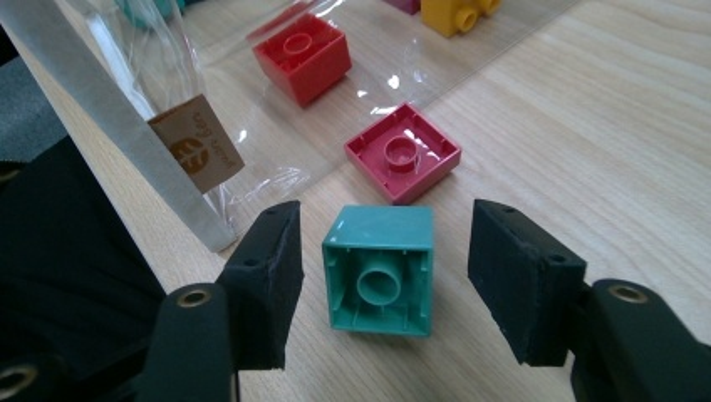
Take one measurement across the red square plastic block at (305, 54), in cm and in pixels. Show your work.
Actual size ≈ 3.4 cm
Opposite edges: (285, 28), (329, 86)
Apparent size = √((329 - 285)² + (86 - 28)²) = 73 px
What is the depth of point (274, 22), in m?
0.20
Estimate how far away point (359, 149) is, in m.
0.14
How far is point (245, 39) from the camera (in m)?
0.20
